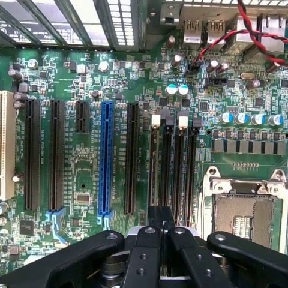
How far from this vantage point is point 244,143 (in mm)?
192

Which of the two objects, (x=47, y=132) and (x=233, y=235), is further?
(x=47, y=132)

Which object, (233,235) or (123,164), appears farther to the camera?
(123,164)

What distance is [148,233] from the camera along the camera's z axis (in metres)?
0.110

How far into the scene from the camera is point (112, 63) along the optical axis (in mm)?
195

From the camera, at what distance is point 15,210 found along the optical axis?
0.198 meters

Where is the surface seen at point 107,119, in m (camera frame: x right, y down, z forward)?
(-0.029, -0.020, 0.187)

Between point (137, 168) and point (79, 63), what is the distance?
0.099 meters

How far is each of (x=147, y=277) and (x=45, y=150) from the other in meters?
0.153

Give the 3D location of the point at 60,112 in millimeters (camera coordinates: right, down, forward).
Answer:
(-67, -25, 189)

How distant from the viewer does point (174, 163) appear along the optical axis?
0.642 ft

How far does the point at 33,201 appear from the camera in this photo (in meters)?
0.189

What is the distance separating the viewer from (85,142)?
0.645 ft

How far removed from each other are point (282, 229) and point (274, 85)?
12.2cm

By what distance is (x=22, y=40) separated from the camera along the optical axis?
7.21 inches

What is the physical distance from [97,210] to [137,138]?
67mm
